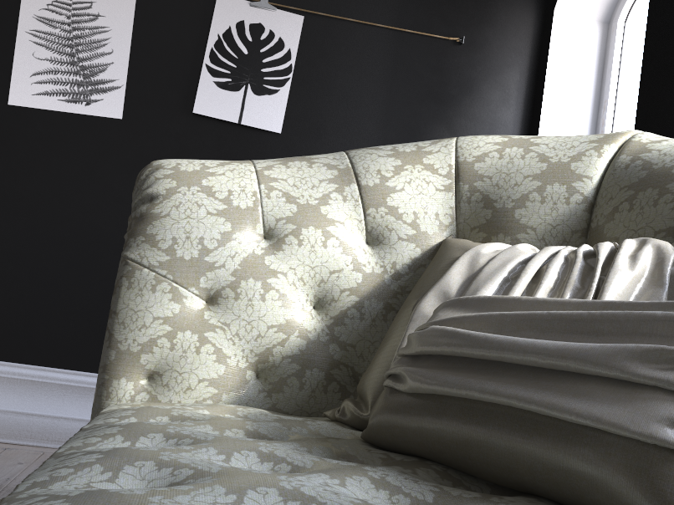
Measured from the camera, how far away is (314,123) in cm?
350

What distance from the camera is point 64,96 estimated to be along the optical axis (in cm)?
328

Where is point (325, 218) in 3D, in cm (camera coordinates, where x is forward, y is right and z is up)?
(155, -2, 7)

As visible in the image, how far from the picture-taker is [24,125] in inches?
127

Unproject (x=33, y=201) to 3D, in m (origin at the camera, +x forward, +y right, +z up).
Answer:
(3.21, -1.29, 0.22)

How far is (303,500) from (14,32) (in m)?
3.20

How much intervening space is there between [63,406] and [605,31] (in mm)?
3124

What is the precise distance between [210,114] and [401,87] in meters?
0.92

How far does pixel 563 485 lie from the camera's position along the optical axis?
2.27 ft

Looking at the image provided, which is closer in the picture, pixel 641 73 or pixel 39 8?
pixel 641 73

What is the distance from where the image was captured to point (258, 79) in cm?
345

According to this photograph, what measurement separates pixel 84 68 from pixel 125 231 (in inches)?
28.8

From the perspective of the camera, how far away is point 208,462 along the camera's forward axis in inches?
27.8

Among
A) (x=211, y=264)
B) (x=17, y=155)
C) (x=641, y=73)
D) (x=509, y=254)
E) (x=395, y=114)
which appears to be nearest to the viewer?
(x=509, y=254)

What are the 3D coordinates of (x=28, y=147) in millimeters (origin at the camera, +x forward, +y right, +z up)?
(3230, -1316, 445)

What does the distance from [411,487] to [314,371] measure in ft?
2.44

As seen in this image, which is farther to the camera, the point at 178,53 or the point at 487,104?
the point at 487,104

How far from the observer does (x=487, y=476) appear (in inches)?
31.7

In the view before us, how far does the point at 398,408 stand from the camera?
92 cm

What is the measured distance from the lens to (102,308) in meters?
3.22

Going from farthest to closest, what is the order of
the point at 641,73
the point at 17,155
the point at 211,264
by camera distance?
the point at 17,155
the point at 641,73
the point at 211,264

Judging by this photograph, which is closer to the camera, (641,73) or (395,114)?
(641,73)

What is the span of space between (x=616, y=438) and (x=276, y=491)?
0.31 m
